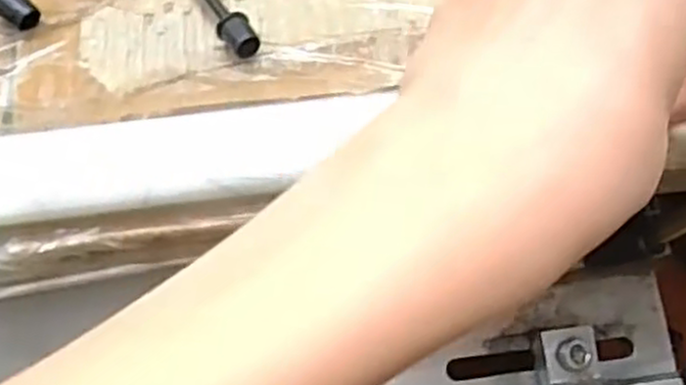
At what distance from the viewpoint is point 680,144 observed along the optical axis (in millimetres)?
229

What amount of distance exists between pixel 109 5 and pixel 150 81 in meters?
0.035

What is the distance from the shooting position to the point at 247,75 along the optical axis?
23.8 centimetres

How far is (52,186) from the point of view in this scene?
8.06 inches

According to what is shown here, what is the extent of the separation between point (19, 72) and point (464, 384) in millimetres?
188

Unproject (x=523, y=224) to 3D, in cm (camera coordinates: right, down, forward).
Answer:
(3.2, 0.5, 13.2)

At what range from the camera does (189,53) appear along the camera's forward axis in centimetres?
24.3

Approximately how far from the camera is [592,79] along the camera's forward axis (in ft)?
0.469

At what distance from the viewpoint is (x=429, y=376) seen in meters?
0.288

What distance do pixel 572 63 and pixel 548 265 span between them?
0.132ft

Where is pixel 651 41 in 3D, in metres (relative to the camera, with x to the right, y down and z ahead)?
(0.065, -0.032, 0.156)

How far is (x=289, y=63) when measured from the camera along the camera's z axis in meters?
0.241

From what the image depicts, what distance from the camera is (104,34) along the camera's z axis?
9.65 inches

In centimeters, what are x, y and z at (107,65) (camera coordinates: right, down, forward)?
(-7.3, -4.0, 23.9)

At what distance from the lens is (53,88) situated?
0.233 meters
